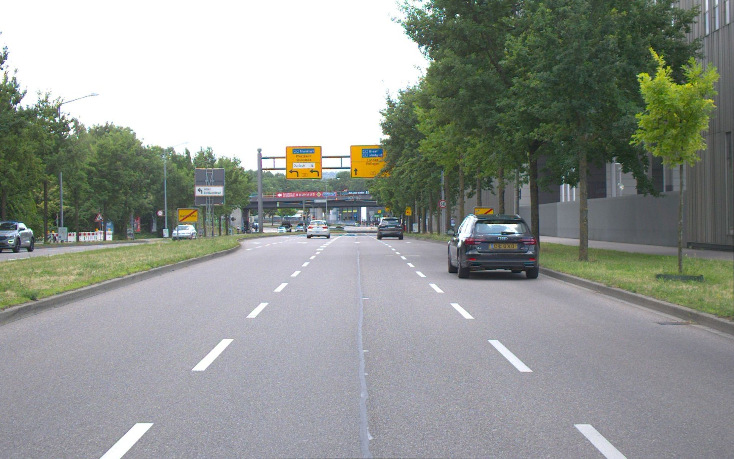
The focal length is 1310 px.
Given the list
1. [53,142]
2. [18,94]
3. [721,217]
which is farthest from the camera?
[53,142]

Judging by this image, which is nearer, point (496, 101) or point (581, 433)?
point (581, 433)

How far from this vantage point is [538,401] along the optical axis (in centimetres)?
1030

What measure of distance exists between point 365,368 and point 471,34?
103 ft

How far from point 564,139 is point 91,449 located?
33.8 meters

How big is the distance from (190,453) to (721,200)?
41512mm

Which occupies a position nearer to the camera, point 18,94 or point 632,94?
point 632,94

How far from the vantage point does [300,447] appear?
8.28 meters

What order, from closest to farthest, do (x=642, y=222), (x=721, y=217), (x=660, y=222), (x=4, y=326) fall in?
(x=4, y=326) < (x=721, y=217) < (x=660, y=222) < (x=642, y=222)

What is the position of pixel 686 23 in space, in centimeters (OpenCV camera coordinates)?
(1120, -695, 4562)

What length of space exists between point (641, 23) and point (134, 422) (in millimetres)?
34413

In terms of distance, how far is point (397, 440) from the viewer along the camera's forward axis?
8.55m

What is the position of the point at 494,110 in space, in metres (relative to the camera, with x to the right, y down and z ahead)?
(4.13, -3.61, 41.74)

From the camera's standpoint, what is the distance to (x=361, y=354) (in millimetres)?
13604

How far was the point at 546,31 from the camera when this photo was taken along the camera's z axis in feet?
119

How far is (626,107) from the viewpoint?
3467cm

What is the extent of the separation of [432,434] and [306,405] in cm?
163

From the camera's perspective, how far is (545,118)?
40818 millimetres

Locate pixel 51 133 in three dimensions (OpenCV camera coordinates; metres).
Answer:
(-18.30, -5.31, 76.49)

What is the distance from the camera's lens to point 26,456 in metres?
7.88

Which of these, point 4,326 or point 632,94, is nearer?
point 4,326

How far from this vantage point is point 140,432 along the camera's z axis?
28.8 ft

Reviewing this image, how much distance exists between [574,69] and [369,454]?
2672 centimetres
